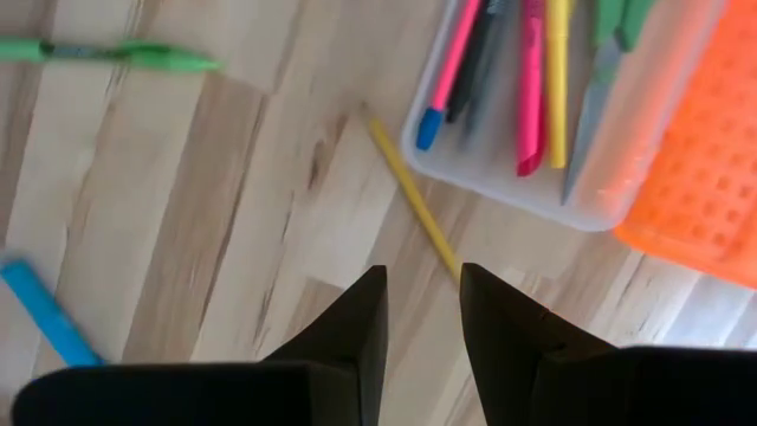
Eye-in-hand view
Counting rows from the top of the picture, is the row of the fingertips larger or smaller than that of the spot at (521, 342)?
smaller
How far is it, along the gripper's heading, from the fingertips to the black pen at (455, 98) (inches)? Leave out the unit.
5.6
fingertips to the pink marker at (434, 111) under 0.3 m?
yes
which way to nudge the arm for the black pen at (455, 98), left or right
right
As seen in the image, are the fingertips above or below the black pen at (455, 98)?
below
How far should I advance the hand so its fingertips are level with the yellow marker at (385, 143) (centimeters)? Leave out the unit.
14.5
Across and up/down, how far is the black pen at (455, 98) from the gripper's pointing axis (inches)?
right by 1.2 / up by 1.6
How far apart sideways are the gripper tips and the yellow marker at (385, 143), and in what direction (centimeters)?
left by 1.2
